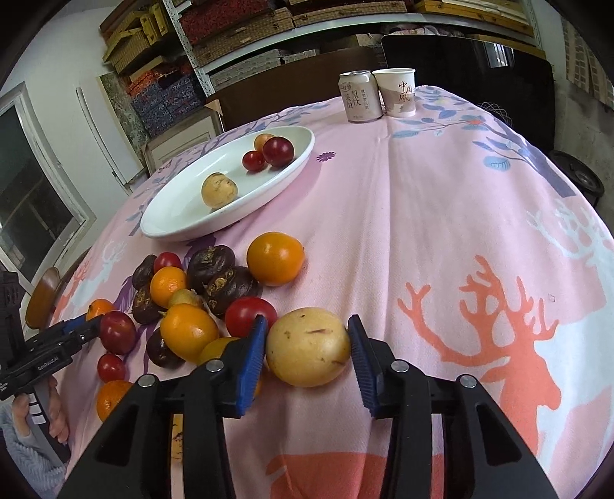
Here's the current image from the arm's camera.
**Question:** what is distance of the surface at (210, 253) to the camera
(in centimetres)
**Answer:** 18.9 cm.

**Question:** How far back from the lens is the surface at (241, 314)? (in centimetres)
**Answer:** 13.2 cm.

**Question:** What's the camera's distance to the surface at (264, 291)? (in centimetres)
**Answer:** 16.8 cm.

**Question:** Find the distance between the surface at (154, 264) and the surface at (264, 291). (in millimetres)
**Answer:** 125 mm.

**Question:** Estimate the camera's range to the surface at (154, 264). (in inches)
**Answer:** 7.8 in.

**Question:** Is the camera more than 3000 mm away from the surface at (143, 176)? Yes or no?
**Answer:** No.

